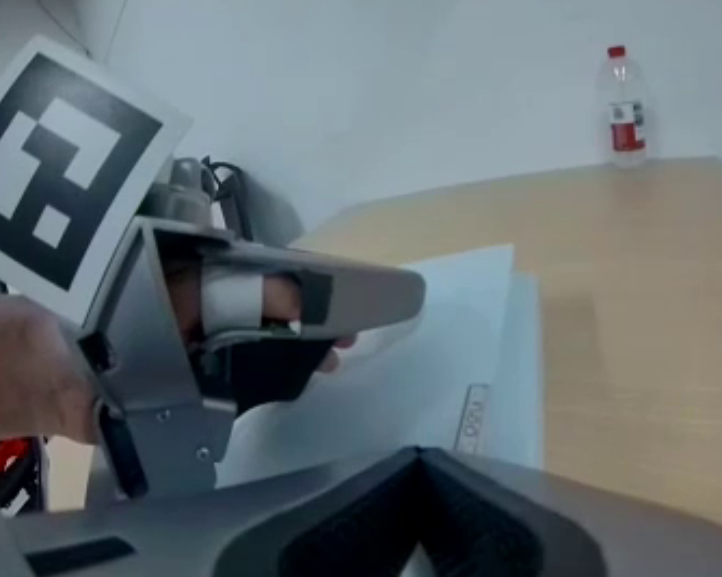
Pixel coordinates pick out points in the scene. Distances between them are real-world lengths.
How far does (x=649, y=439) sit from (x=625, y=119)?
56.8 cm

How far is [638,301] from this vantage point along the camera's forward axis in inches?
8.96

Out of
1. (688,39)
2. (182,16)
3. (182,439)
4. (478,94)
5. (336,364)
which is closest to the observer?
(182,439)

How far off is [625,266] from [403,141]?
0.660 m

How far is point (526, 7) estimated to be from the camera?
453 mm

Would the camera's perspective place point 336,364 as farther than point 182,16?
No

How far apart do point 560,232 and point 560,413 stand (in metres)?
0.292

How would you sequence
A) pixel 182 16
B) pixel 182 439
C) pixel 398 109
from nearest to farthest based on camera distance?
pixel 182 439 → pixel 398 109 → pixel 182 16

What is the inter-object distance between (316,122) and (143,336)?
980 millimetres

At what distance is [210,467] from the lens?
0.123m

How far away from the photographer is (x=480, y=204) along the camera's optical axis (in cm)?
59.2

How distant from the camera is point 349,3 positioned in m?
0.652

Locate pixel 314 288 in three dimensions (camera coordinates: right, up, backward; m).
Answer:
(-0.018, 0.000, -0.126)

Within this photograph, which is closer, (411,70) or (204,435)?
(204,435)

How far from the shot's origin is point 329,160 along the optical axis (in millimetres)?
986

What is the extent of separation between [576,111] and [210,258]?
708mm

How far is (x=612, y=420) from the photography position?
16.3cm

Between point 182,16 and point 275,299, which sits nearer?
point 275,299

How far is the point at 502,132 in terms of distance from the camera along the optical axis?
0.633 meters

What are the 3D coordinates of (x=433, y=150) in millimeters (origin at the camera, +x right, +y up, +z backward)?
(172, 347, -762)

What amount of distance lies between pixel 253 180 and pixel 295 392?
1.264 m

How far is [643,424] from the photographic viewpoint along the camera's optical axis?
149mm

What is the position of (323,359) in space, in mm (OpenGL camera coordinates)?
(-21, -38, -175)
